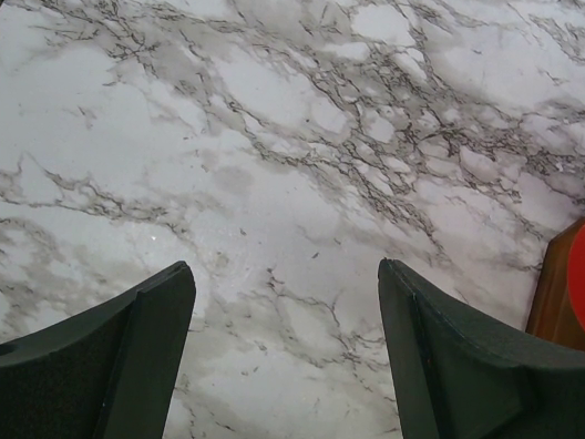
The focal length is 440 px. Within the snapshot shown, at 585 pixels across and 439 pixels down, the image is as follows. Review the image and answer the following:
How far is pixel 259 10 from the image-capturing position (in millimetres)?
350

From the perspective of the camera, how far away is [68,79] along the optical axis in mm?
309

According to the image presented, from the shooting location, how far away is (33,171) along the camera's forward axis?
11.54 inches

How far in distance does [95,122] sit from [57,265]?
0.333ft

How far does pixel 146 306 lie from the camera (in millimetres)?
106

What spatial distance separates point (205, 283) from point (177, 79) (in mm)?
153

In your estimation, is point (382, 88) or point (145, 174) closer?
point (145, 174)

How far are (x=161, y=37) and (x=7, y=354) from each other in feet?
1.00

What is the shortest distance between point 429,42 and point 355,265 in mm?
211

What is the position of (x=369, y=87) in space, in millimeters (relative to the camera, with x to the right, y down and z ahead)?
(64, -109, 356)

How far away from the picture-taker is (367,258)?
1.070ft

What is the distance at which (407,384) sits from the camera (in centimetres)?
11.1

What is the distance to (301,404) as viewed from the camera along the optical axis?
0.30m

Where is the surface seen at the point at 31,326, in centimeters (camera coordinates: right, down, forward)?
(-16.3, 6.7, 27.5)

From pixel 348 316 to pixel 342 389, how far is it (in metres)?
0.05

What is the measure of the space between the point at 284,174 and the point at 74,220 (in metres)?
0.15

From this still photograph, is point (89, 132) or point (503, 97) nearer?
point (89, 132)

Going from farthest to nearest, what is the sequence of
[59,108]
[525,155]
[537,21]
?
[537,21]
[525,155]
[59,108]

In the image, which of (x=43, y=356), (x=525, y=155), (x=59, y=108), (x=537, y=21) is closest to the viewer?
(x=43, y=356)

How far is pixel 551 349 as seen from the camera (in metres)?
0.07

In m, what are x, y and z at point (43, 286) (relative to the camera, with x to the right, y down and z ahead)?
(-0.159, 0.043, 0.281)

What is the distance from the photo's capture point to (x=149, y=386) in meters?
0.11

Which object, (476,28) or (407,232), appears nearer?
(407,232)
